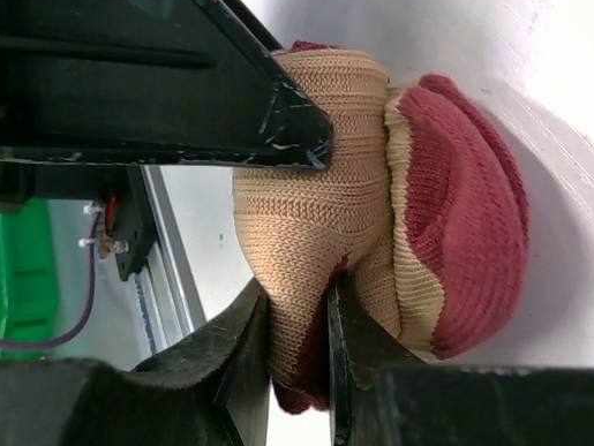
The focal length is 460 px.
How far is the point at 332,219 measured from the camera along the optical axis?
113 millimetres

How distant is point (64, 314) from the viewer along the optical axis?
1.955 feet

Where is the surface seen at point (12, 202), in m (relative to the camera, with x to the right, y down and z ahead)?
(-0.199, -0.015, 0.325)

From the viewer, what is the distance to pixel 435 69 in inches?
5.19

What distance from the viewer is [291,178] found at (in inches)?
4.53

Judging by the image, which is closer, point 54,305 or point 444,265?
point 444,265

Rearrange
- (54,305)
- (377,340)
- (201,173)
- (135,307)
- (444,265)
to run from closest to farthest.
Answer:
(377,340) < (444,265) < (201,173) < (135,307) < (54,305)

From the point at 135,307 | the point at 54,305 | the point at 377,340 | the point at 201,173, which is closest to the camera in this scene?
the point at 377,340

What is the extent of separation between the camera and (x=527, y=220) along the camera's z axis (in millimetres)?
103

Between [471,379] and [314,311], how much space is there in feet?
0.269

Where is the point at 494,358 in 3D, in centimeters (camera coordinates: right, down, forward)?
(5.3, 3.6, 11.8)

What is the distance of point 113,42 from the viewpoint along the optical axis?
0.098m

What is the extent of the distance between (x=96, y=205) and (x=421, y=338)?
0.391 m

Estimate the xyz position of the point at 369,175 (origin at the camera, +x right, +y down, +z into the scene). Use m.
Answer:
(0.019, -0.012, 0.117)

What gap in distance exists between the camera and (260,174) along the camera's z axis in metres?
0.119

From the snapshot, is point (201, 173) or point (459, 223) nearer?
point (459, 223)

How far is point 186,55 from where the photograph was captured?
0.099 m

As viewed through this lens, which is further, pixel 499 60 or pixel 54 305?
pixel 54 305

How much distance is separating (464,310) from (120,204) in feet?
1.032

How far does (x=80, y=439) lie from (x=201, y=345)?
0.052 metres

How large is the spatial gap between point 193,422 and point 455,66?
0.116m

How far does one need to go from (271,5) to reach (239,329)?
16.2 cm

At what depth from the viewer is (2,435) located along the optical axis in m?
0.032
